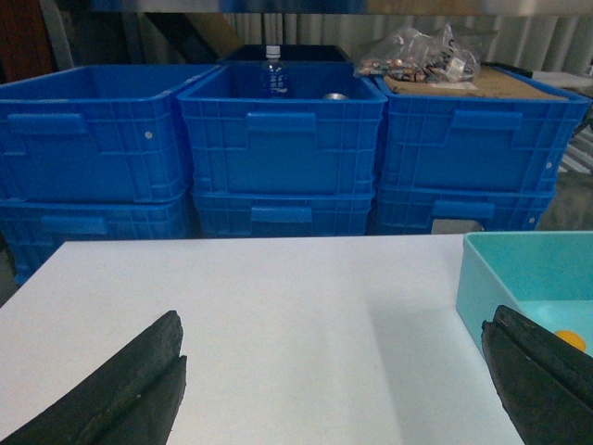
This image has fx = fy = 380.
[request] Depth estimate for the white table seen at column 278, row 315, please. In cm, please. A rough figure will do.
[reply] 46 cm, roughly.
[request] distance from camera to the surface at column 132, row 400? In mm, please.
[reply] Close to 76 mm.
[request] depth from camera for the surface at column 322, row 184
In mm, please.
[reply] Its depth is about 621 mm.
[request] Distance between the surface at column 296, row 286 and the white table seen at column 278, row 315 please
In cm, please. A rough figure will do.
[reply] Roughly 6 cm in a straight line.
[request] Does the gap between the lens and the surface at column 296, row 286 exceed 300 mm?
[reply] yes
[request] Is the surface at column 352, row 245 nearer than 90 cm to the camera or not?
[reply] yes
